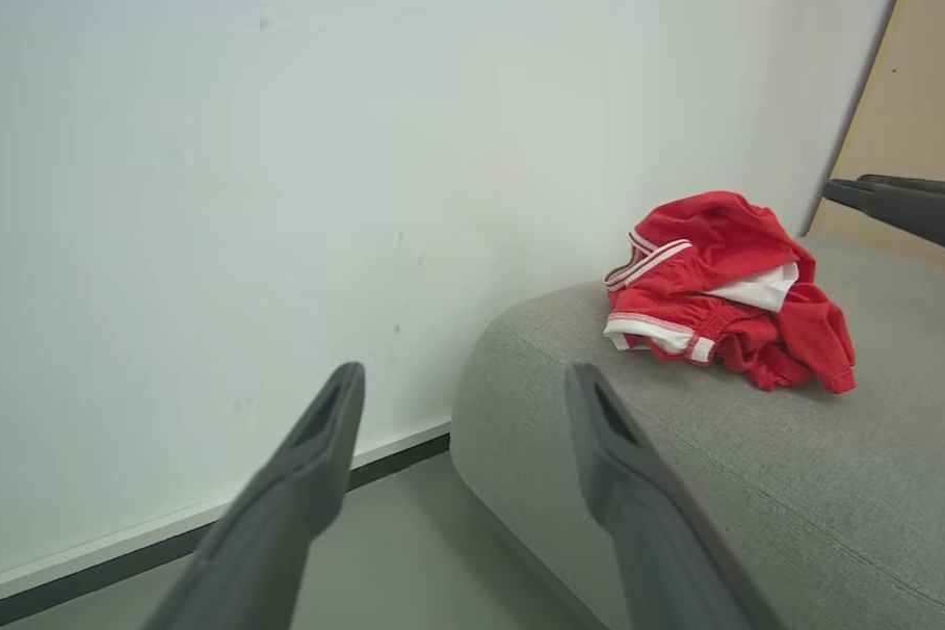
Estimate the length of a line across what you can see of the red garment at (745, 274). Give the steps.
Actual size ≈ 14.1 cm
Endpoints: (722, 357), (765, 209)
Apparent size = √((765 - 722)² + (357 - 209)²) = 154 px
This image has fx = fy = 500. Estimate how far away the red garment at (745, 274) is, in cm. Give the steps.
Distance from the camera = focal length · actual size / apparent size = 500 · 14.1 / 154 = 45.8 cm
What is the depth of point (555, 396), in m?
0.505
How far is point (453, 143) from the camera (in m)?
0.597
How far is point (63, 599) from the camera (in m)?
0.540
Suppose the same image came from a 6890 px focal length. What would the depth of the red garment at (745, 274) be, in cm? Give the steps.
Distance from the camera = focal length · actual size / apparent size = 6890 · 14.1 / 154 = 630.8 cm
